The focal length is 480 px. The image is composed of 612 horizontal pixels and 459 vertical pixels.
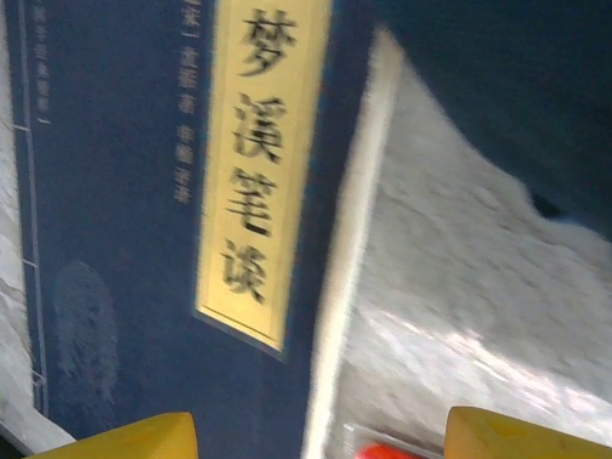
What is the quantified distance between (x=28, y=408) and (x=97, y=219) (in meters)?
0.12

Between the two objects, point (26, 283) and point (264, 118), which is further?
point (26, 283)

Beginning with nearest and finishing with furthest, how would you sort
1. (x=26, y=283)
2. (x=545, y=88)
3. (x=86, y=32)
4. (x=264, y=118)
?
(x=545, y=88) < (x=264, y=118) < (x=86, y=32) < (x=26, y=283)

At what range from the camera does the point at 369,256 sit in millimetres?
121

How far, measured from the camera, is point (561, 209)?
0.320ft

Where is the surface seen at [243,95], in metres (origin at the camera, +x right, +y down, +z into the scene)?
(-0.015, -0.032, 0.115)

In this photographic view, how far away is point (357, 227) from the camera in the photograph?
0.12m

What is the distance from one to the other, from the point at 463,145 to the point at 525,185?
0.052 ft

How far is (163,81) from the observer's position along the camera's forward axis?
128 mm

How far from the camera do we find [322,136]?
0.11m

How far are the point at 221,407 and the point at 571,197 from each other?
111mm

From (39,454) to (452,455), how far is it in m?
0.07

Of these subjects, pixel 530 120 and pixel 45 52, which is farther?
pixel 45 52

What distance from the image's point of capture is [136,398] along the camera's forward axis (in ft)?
0.53

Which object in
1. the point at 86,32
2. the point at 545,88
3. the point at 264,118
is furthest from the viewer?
the point at 86,32

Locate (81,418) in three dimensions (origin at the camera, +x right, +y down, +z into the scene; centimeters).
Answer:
(-8.6, 7.3, 17.9)

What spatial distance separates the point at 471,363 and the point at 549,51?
0.232ft

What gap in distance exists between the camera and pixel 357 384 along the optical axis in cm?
13.0

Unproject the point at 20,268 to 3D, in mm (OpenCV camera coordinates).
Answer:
(-118, 16, 196)

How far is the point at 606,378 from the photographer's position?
0.328 feet

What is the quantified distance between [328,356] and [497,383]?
44mm

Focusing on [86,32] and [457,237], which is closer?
[457,237]

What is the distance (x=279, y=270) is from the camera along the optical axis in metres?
0.12
